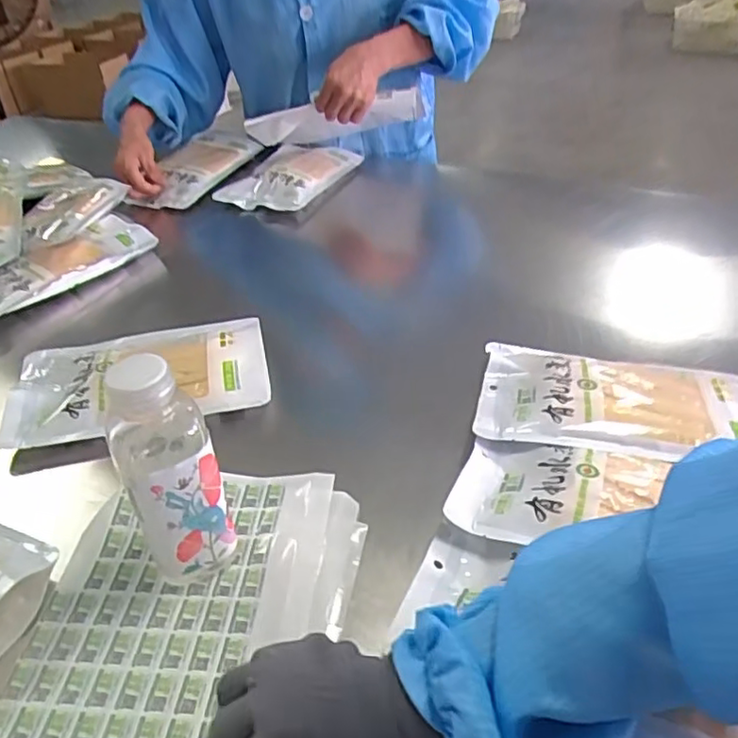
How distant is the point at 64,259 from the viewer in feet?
2.800

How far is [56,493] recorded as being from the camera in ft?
1.892

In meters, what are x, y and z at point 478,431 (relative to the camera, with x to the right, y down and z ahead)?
(0.095, 0.055, 0.557)

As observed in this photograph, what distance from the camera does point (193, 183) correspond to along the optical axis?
41.23 inches

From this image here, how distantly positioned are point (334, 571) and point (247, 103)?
0.935 m

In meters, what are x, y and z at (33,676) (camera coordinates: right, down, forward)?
(-0.226, 0.207, 0.430)

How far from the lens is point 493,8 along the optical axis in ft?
3.512

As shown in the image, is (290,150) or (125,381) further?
(290,150)

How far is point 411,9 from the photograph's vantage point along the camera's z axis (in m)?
0.987

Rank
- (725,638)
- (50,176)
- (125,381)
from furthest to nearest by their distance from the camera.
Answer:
(50,176) > (125,381) > (725,638)

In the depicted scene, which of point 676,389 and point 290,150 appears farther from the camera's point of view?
point 290,150

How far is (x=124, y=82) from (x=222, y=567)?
0.884m

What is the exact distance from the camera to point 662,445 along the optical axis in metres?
0.536

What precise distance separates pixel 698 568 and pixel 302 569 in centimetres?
29.1

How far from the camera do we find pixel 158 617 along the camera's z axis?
1.511ft

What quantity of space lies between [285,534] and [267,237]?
2.540ft

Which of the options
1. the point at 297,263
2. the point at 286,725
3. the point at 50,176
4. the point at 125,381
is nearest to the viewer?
the point at 286,725

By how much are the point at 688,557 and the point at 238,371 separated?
46.0 cm

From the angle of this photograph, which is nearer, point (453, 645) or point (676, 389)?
point (453, 645)

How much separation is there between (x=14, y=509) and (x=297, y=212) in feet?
1.957

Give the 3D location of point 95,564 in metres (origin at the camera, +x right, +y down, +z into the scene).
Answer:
(-0.213, 0.153, 0.497)

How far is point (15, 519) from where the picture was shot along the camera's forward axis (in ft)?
1.865

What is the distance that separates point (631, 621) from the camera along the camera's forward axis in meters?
0.297
